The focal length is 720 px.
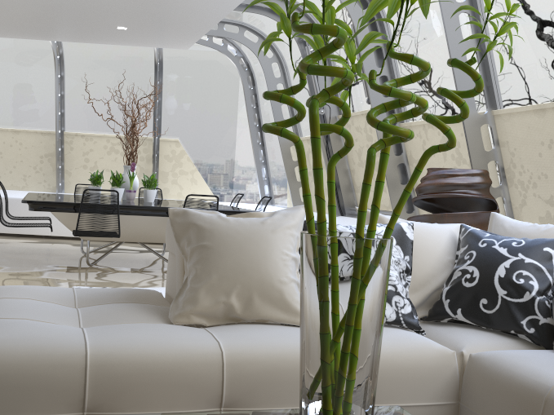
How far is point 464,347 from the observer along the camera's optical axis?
9.25 ft

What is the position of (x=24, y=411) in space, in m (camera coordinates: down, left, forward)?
(0.64, 0.79, 2.28)

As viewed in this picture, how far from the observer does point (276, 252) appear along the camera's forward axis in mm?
2957

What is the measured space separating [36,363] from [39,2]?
6380mm

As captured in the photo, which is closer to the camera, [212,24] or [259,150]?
[212,24]

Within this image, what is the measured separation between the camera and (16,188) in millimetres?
11804

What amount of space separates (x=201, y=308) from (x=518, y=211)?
3.63m

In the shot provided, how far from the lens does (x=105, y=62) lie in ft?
37.0

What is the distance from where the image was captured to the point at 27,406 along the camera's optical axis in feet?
7.48

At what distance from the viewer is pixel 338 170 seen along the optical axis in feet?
28.2

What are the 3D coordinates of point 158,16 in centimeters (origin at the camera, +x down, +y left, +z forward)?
(-218, 135, 818)

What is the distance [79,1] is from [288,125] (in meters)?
6.64

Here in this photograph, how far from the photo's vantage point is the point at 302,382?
157cm

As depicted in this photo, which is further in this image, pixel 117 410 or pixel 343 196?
pixel 343 196

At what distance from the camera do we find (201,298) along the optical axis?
2.86m

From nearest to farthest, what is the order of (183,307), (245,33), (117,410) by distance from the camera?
(117,410), (183,307), (245,33)

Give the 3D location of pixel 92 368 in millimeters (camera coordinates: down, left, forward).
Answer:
(522, 600, 2353)

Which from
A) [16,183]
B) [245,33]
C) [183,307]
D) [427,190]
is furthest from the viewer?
[16,183]

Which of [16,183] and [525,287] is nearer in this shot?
[525,287]

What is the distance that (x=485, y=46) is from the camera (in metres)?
5.65

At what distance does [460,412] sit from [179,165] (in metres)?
9.45

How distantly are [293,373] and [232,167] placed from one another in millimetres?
9501

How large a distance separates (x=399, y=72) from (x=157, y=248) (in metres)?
5.30
